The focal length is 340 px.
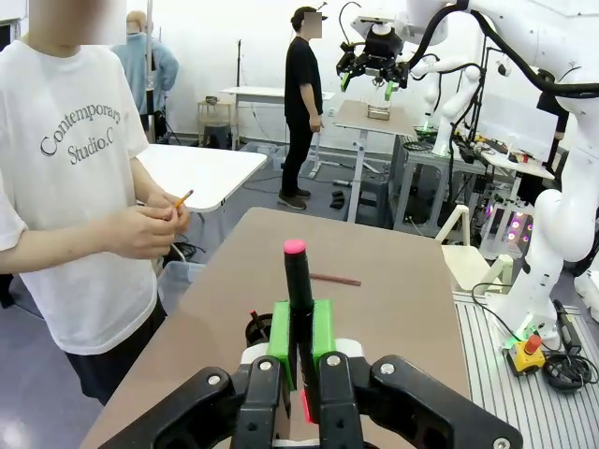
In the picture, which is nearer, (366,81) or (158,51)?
(158,51)

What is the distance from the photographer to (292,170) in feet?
9.635

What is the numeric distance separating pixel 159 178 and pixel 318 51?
3.341 metres

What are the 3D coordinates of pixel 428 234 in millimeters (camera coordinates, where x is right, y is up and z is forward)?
(993, -20, 2548)

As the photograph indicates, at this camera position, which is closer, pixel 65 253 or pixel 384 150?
pixel 65 253

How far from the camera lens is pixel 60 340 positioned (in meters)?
0.578

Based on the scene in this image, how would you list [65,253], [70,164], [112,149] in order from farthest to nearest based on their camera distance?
[112,149], [70,164], [65,253]

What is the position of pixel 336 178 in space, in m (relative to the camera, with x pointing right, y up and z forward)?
(0.389, 0.601, 3.770)

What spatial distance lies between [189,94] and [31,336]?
3.805 m

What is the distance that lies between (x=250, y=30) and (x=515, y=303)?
4.226m

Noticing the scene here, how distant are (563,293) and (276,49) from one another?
13.612ft

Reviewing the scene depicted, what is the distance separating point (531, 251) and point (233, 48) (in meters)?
4.250

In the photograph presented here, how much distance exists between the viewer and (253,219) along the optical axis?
1.001 meters

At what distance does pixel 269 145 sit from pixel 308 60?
209.0cm

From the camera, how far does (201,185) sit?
1.188 m

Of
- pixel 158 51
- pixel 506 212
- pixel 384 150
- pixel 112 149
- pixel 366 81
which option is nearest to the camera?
pixel 112 149

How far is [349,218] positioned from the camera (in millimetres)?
2660

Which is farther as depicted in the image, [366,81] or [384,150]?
[384,150]

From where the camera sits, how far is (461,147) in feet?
8.093

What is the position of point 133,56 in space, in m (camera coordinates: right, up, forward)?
(-1.309, 1.362, 2.168)

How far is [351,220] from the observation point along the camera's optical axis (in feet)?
8.751

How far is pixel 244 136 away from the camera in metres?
4.434

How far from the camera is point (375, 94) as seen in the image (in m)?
3.899
